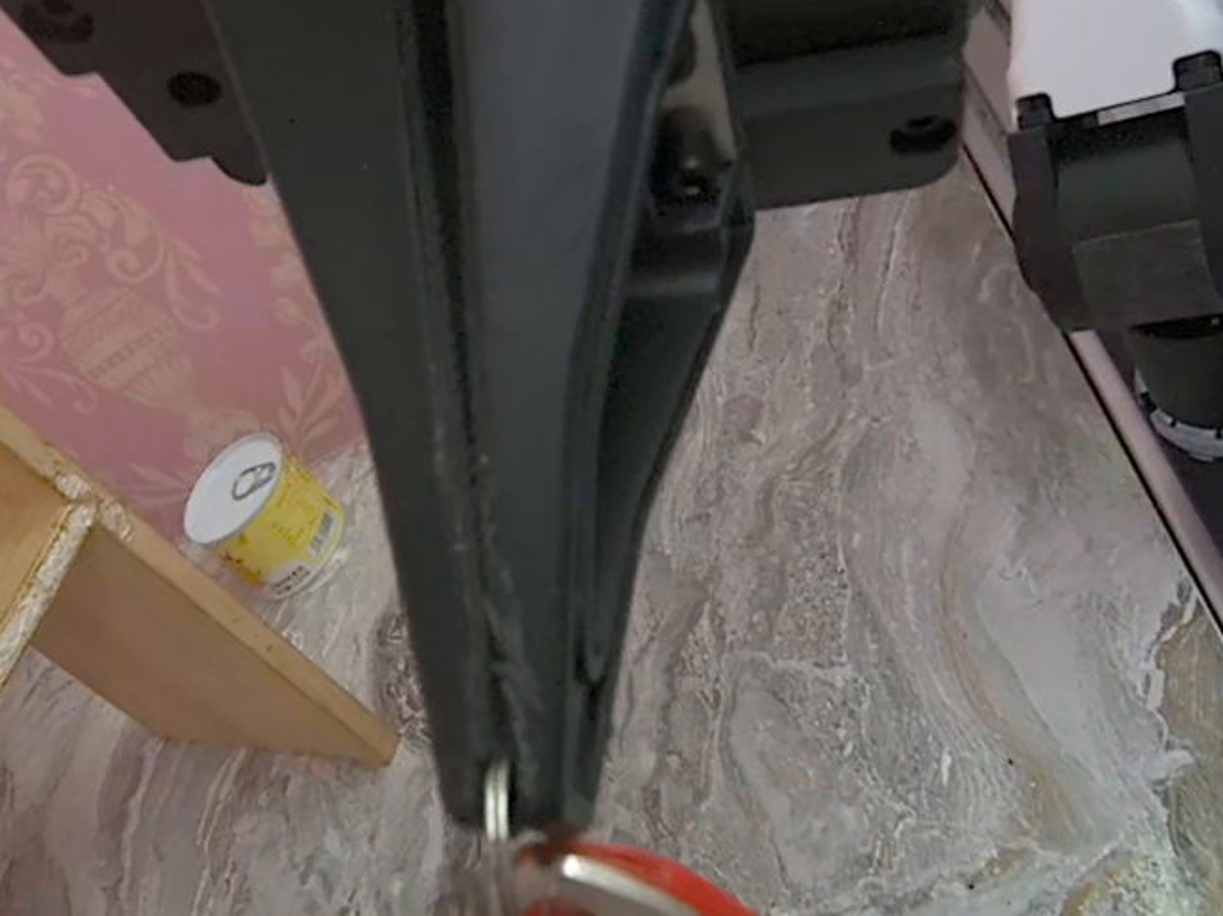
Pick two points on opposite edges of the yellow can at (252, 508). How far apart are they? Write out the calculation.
True span ≈ 9.2 cm
Edges: (207, 467), (322, 571)
Span in pixels = √((322 − 207)² + (571 − 467)²) = 155 px
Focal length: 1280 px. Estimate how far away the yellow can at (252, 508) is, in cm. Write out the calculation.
Distance from the camera = focal length × true span / span in pixels = 1280 × 9.2 / 155 = 76.0 cm
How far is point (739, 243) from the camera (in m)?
0.15
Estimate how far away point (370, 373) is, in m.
0.11
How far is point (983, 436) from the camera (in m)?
0.54
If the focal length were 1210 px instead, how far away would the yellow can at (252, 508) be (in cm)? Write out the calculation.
Distance from the camera = focal length × true span / span in pixels = 1210 × 9.2 / 155 = 71.8 cm
